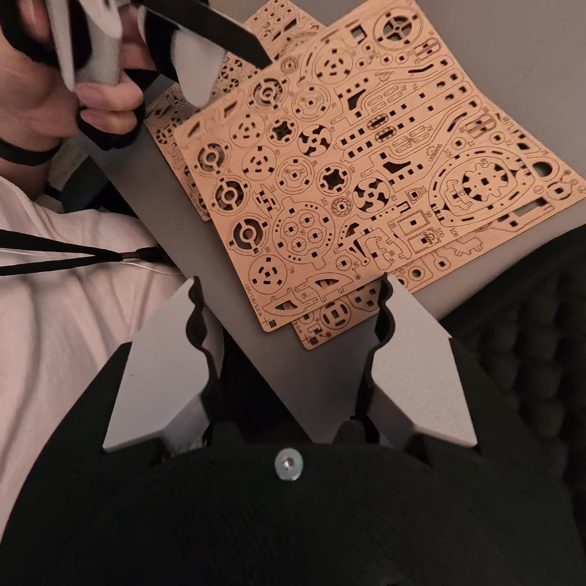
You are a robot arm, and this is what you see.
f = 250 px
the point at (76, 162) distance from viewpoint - 0.49 metres
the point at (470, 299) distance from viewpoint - 0.13 metres
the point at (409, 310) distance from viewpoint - 0.10 metres
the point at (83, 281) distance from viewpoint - 0.21 metres
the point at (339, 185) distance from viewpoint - 0.16 metres
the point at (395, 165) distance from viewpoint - 0.15 metres
